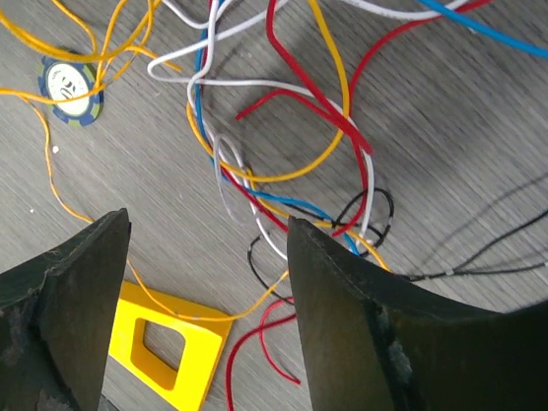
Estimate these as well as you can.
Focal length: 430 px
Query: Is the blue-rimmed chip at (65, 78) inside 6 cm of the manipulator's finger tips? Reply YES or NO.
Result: NO
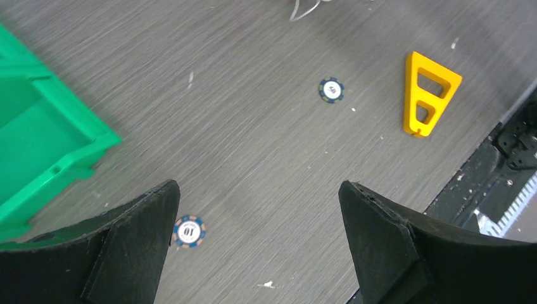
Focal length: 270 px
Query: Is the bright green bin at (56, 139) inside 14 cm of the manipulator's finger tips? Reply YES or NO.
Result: NO
